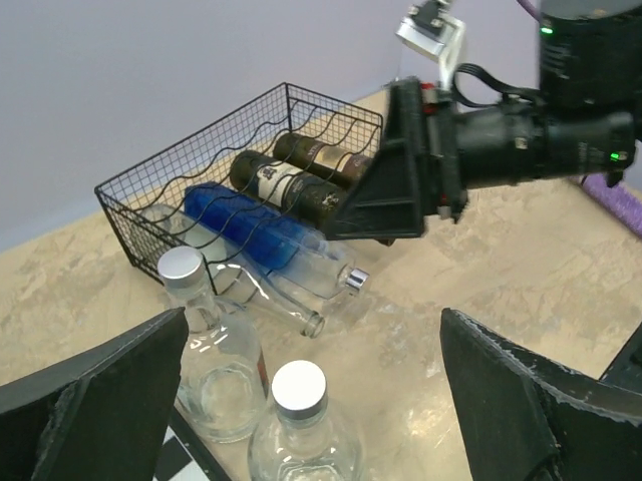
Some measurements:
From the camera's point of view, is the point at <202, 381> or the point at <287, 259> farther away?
point at <287, 259>
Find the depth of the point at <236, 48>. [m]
0.782
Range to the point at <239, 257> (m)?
0.571
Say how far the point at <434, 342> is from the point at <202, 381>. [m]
0.300
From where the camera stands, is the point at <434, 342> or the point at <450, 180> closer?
point at <450, 180>
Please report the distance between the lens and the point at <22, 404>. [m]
0.072
